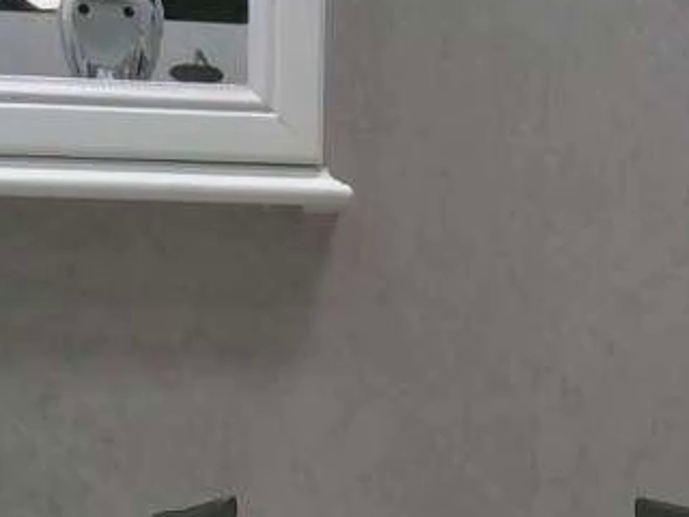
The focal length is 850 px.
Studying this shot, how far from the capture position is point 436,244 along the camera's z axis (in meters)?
0.646

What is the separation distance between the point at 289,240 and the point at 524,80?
0.217 m

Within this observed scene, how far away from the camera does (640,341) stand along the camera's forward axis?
25.78 inches

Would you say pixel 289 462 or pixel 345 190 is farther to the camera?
pixel 289 462

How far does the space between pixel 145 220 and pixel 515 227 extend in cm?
28.0

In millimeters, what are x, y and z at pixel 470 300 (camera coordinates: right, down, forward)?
(99, 33, 648)

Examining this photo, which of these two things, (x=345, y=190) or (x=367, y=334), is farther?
(x=367, y=334)

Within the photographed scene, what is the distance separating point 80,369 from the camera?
633 mm

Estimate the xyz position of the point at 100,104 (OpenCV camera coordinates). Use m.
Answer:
(-0.146, -0.092, 0.521)

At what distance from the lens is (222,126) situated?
0.526 m

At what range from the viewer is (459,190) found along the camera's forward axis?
2.118 feet

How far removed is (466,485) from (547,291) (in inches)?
6.56

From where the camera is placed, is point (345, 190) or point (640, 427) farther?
point (640, 427)

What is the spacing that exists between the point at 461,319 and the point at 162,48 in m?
0.291

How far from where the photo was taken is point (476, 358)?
0.649m

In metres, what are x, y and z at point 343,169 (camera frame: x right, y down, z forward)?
(0.000, -0.067, 0.641)

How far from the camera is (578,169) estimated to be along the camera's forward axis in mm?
649

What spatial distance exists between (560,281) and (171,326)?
0.302 m

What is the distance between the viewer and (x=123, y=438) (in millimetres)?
636

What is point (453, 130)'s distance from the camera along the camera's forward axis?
2.113 feet

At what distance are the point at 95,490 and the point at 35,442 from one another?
0.187 feet
